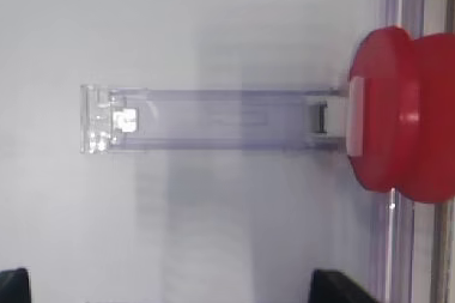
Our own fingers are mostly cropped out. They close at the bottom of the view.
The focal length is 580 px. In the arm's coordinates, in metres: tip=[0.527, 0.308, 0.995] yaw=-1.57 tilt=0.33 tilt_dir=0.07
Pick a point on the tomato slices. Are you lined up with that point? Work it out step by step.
Tomato slices: pixel (423, 115)
Spot straight below the gripper: (173, 188)
Offset right in the image ~ 0.110 m
Offset up in the image ~ 0.040 m
Image right, in the arm's axes = (cos(yaw), sin(yaw)) = (cos(-1.57), sin(-1.57)) = (0.001, -1.000)
Image up, in the arm's axes = (-sin(yaw), cos(yaw)) = (1.000, 0.001)
Move = offset right * image right + offset up * image up = 0.110 * (0.001, -1.000) + 0.040 * (1.000, 0.001) = (0.040, -0.110) m
Target = tip + move = (0.527, 0.308) + (0.040, -0.110) = (0.567, 0.198) m
Length of the move = sqrt(0.040**2 + (-0.110)**2) = 0.117 m
Lined up (within 0.02 m)? 0.117 >= 0.02, so no
